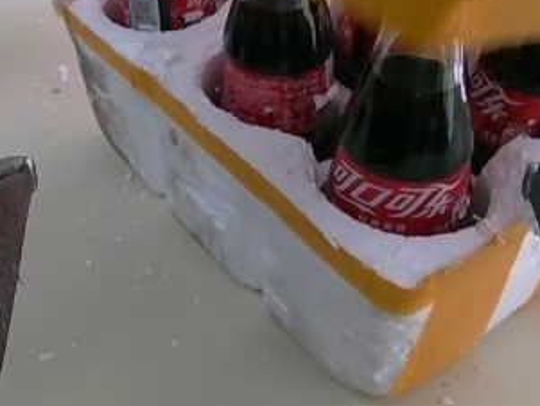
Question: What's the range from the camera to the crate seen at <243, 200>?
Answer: 29.6 cm

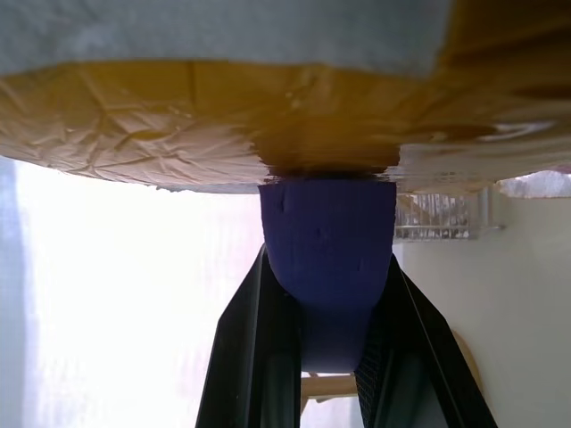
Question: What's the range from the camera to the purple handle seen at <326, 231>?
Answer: 5.9 cm

